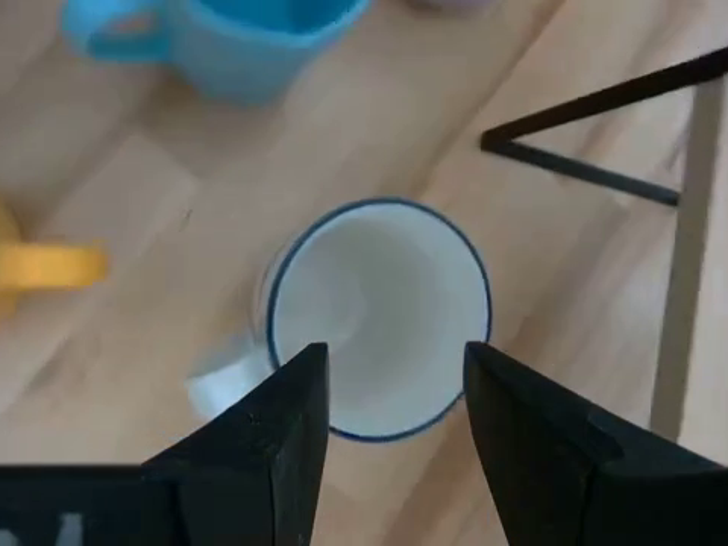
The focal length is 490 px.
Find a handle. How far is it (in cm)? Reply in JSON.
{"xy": [37, 266], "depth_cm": 15.5}
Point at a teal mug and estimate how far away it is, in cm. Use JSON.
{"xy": [240, 44], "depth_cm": 17.1}
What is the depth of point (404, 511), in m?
0.298
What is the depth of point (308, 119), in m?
0.270
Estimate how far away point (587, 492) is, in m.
0.060
